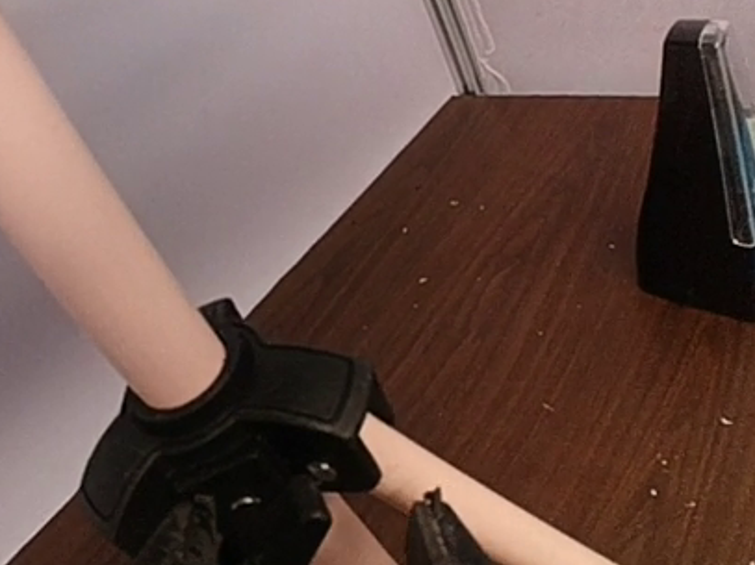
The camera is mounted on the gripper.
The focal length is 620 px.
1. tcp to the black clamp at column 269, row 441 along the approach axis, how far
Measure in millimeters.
approximately 12 millimeters
